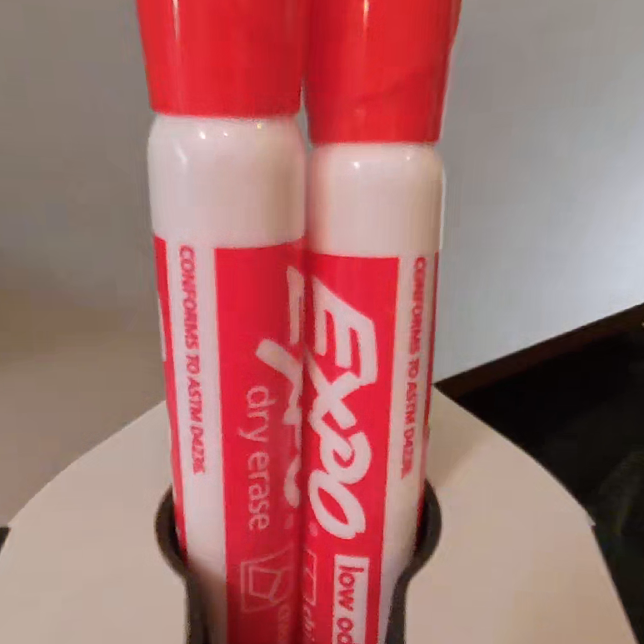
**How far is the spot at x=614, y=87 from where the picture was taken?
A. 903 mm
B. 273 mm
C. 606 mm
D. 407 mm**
B.

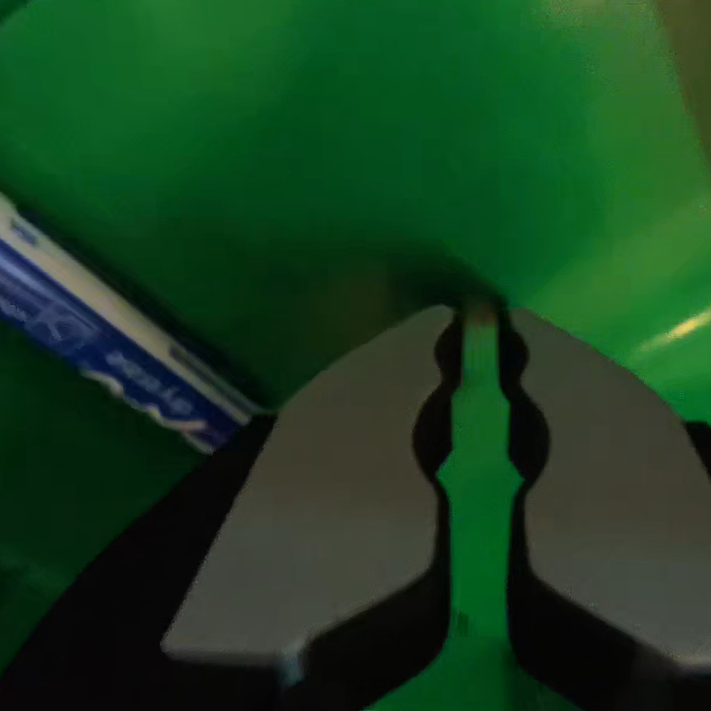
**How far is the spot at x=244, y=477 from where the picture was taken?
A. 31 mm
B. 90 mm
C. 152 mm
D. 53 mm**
B.

